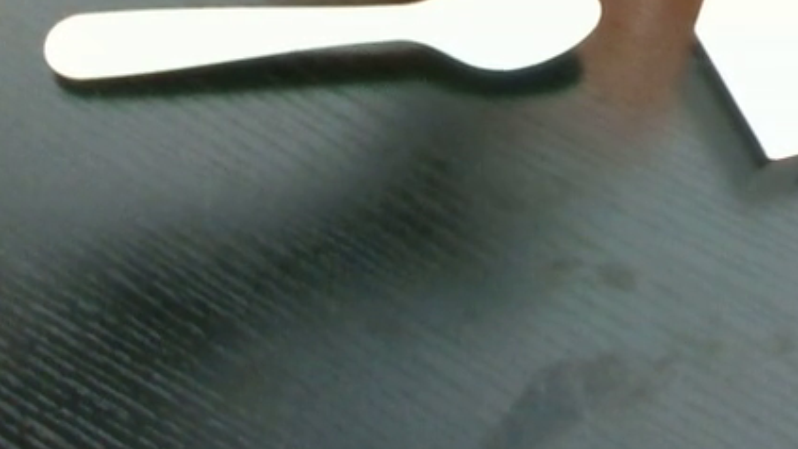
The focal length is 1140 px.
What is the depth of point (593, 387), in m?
0.29
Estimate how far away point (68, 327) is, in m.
0.29
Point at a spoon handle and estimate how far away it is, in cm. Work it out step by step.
Pixel: (136, 42)
Endpoints: (44, 51), (410, 17)
Apparent size = sqrt((410 - 44)^2 + (51 - 17)^2) = 368 px
True size ≈ 10.5 cm
Distance from the camera = focal length * true size / apparent size = 1140 * 10.5 / 368 = 32.5 cm
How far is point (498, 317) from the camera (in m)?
0.30
